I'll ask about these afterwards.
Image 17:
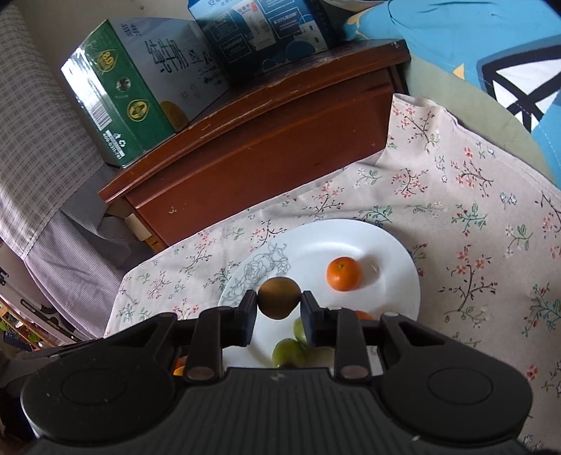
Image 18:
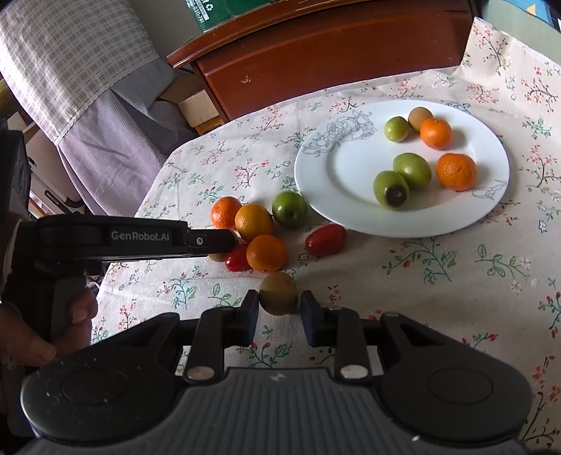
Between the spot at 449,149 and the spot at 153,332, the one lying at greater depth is the spot at 449,149.
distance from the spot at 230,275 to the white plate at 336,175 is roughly 13.1 centimeters
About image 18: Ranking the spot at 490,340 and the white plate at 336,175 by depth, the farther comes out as the white plate at 336,175.
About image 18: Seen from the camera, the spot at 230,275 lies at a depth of 21.4 centimeters.
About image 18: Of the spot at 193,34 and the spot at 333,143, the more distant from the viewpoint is the spot at 193,34.
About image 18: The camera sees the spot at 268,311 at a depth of 14.2 centimeters.
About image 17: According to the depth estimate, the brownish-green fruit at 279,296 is 14.0 centimeters from the camera.
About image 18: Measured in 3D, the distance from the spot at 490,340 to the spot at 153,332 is 16.9 centimeters.
